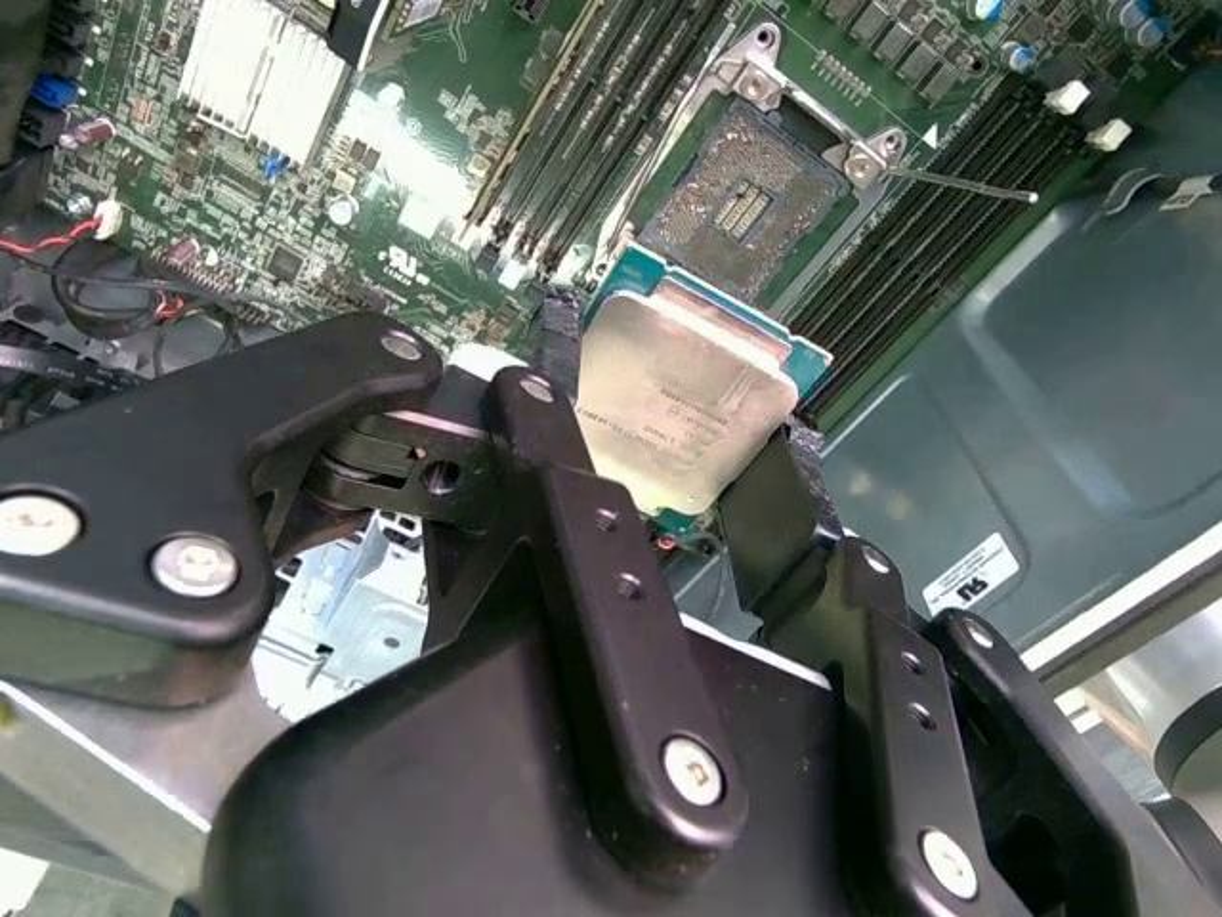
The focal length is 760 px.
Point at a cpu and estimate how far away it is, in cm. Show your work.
Location: (673, 392)
Opposite edges: (586, 311), (758, 451)
Span in pixels = √((758 - 586)² + (451 - 311)²) = 222 px
Real span ≈ 4.5 cm
Distance from the camera = focal length × real span / span in pixels = 760 × 4.5 / 222 = 15.4 cm
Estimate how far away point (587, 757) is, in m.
0.06
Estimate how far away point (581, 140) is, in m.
0.26
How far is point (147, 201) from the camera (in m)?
0.28
